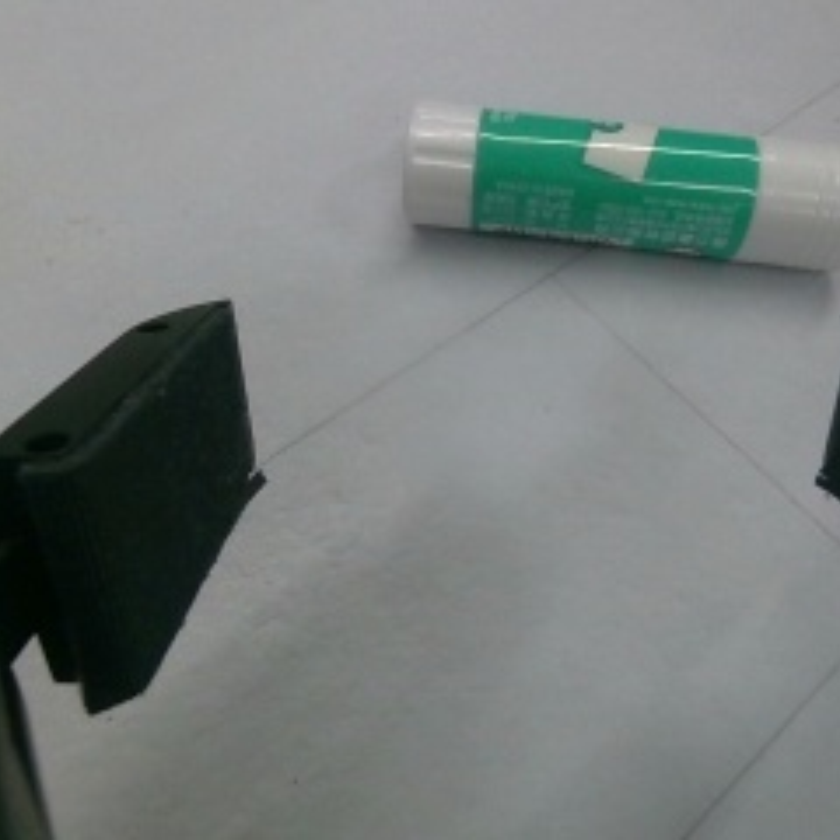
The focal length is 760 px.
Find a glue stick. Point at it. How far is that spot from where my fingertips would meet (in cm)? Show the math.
Where the fingertips would meet: pixel (523, 387), depth ≈ 10.8 cm
Glue stick: pixel (750, 201), depth ≈ 14.9 cm
Forward = object depth - fingertip depth = 14.9 - 10.8 = 4.1 cm
Right of the fingertips ≈ 4.7 cm
Down from the fingertips ≈ -3.9 cm
Distance = √(forward² + right² + down²) = √(4.1² + 4.7² + (-3.9)²) = 7.4 cm
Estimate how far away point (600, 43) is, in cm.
20.3
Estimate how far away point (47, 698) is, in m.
0.119
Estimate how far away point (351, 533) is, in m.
0.135
